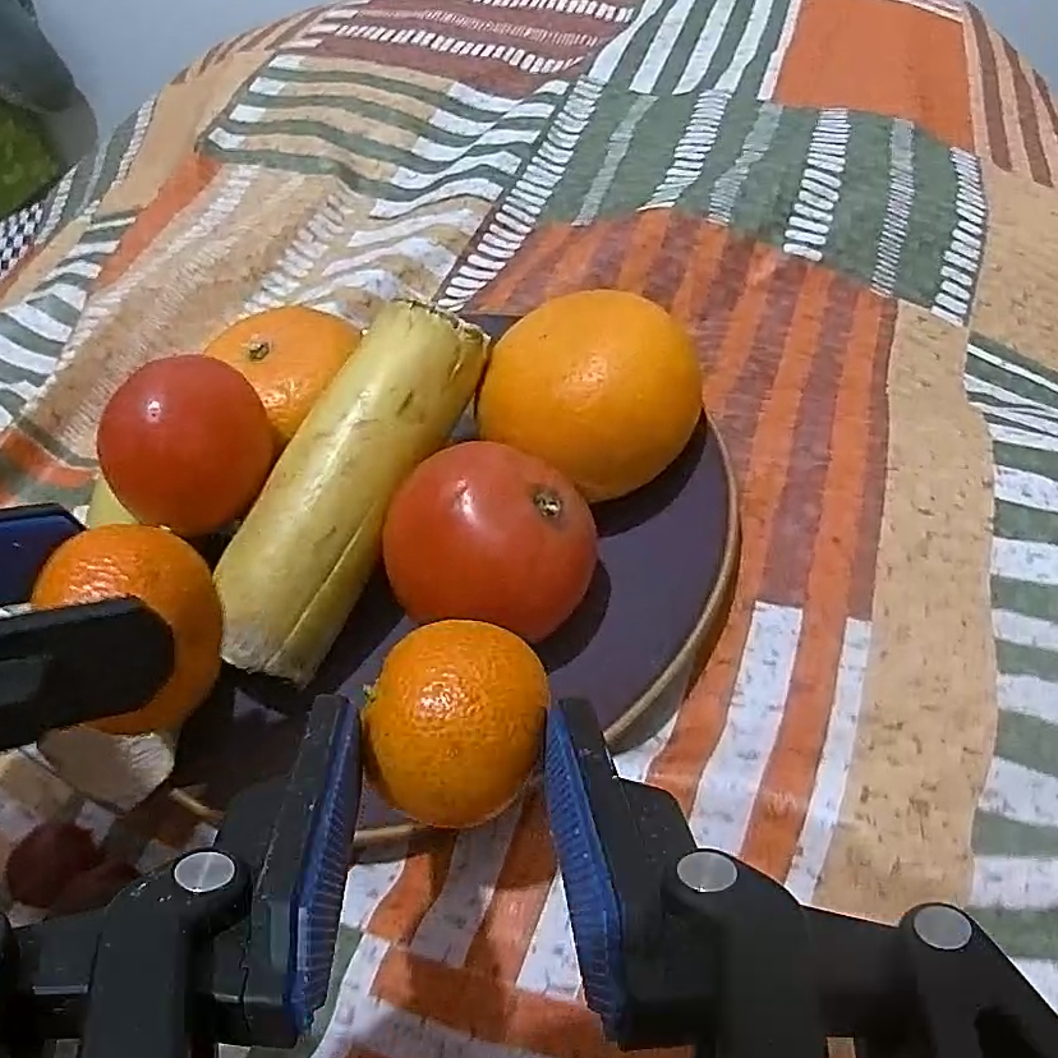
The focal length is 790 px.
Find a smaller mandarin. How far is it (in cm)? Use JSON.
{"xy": [456, 722], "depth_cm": 11.6}
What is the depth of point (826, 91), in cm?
32.9
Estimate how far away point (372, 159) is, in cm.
37.9
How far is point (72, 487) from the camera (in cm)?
28.6
